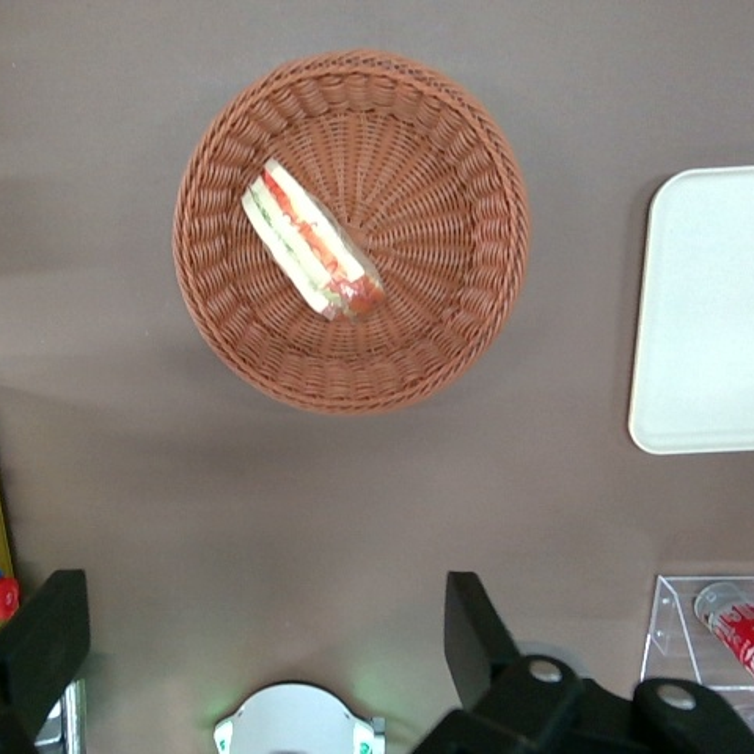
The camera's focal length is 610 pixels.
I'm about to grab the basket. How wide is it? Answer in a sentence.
For the basket, the width is 289 mm.
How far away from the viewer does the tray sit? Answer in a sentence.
The z-distance from the camera to the tray is 563 mm.
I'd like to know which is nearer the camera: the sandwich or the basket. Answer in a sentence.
Checking the sandwich against the basket, the one with less depth is the sandwich.
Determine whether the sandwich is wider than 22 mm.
yes
